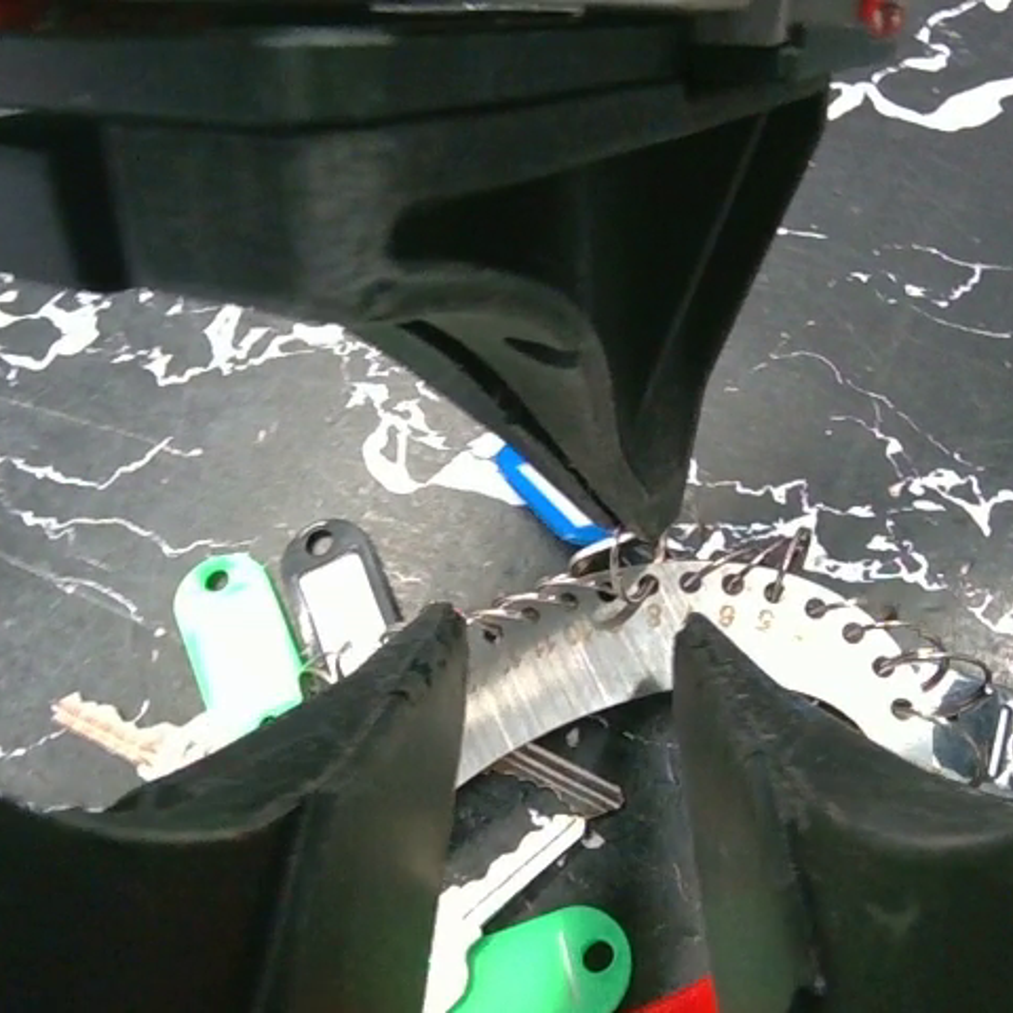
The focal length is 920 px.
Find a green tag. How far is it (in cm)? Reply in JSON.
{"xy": [549, 965], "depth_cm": 16.8}
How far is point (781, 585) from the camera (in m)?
0.18
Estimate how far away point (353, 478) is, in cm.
22.3
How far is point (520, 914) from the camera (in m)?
0.18
